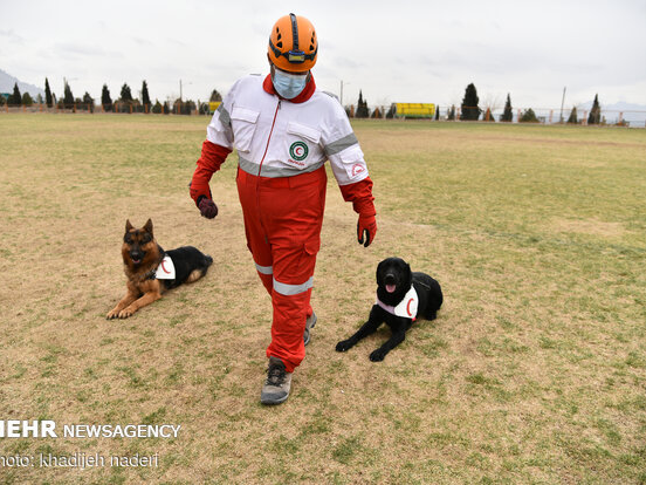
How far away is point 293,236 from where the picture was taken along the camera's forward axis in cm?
284

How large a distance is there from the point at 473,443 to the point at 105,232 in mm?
5682

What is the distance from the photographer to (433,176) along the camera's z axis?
449 inches

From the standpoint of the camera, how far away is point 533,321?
4.01m

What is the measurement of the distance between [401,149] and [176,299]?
15.0 m

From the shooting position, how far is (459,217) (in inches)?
293

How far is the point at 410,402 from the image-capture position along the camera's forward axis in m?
2.93

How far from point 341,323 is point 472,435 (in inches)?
62.6

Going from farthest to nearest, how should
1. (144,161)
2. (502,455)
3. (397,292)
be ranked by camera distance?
(144,161) > (397,292) > (502,455)

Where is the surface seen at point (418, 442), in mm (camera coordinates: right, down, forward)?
(564, 1180, 2581)

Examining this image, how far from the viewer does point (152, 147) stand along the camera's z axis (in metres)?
16.1

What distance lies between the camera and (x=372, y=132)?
28.0 metres

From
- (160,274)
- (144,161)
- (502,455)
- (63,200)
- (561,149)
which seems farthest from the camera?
(561,149)

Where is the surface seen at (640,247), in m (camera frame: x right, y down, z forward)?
(4.39, 0.07, 6.02)

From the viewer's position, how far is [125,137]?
19821 mm

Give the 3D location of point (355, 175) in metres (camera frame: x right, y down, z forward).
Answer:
(0.21, -0.44, 2.85)

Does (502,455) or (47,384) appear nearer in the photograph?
(502,455)

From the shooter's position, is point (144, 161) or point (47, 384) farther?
point (144, 161)

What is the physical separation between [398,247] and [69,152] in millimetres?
12304

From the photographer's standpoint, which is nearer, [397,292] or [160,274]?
[397,292]

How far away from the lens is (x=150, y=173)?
35.1ft

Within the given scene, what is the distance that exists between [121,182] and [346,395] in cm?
845

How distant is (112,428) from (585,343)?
11.9 ft
